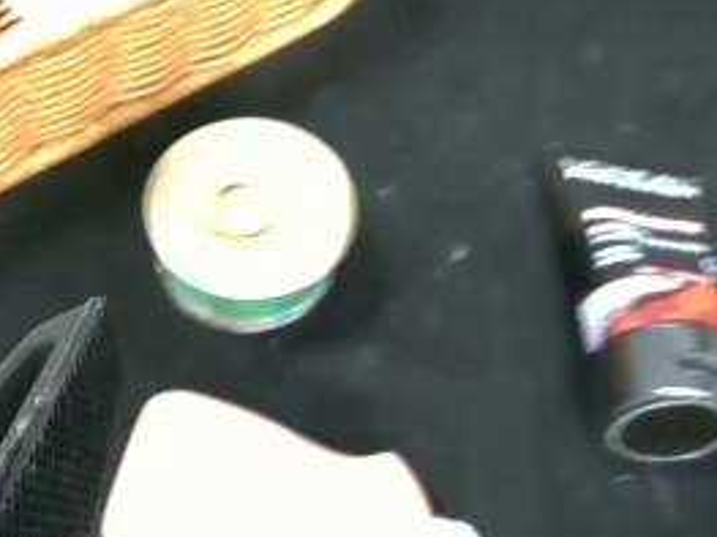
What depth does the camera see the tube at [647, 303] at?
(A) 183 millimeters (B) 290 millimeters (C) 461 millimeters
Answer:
(B) 290 millimeters
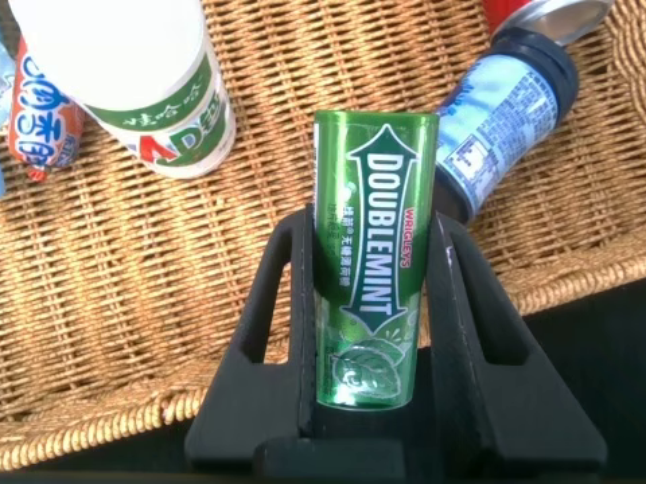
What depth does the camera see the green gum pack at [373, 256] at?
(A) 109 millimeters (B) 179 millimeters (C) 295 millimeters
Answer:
(A) 109 millimeters
